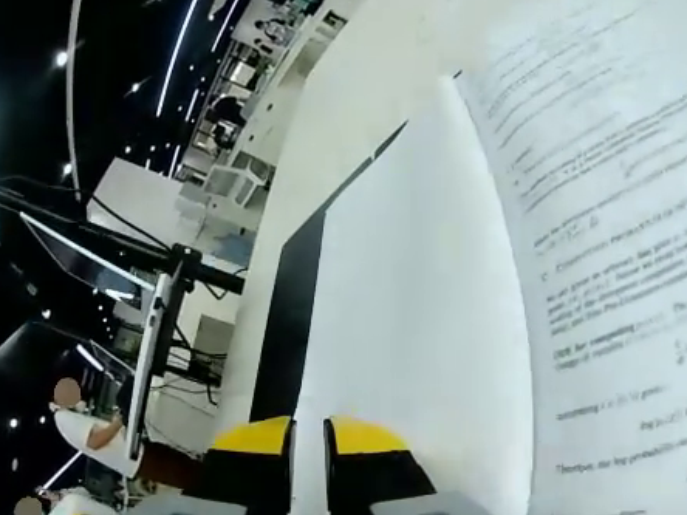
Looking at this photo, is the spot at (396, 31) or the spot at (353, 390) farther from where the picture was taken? The spot at (396, 31) is farther.
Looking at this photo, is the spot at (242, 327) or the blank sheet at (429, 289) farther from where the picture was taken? The spot at (242, 327) is farther.
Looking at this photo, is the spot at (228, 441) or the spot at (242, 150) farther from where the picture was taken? The spot at (242, 150) is farther.
